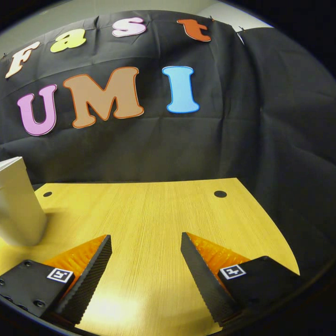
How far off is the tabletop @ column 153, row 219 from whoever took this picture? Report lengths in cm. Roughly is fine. The tabletop @ column 153, row 219 sits about 46 centimeters away.
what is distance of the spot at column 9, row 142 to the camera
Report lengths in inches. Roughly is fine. It's about 19 inches away.
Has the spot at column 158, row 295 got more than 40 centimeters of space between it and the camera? no
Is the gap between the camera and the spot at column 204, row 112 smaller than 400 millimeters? no
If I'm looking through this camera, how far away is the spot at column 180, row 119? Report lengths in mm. About 667 millimeters from the camera.
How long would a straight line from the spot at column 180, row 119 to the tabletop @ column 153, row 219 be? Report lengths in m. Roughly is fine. It comes to 0.49 meters.
